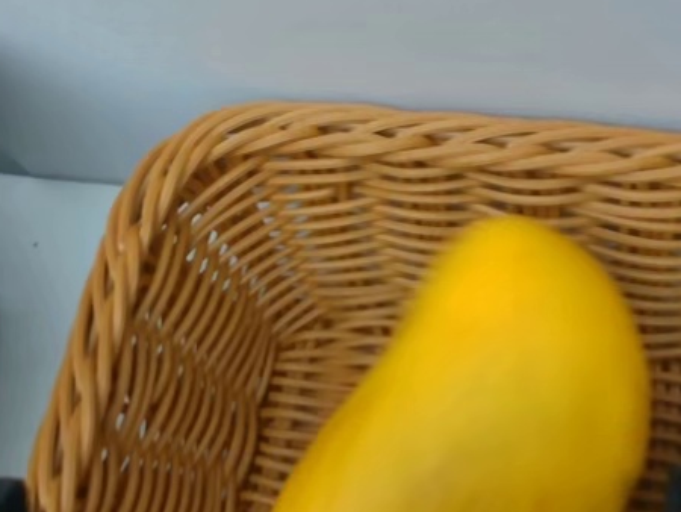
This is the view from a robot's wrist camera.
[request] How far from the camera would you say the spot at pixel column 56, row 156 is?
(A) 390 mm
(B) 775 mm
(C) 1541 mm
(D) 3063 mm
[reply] A
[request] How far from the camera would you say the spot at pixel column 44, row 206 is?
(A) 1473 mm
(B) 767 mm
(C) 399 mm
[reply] C
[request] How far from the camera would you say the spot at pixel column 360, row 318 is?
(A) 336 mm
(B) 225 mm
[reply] A
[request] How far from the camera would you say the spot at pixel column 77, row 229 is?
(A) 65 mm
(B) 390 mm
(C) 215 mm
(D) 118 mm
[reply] B
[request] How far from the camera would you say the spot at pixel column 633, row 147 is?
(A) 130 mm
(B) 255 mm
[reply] B
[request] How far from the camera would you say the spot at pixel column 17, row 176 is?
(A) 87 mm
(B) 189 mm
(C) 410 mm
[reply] C
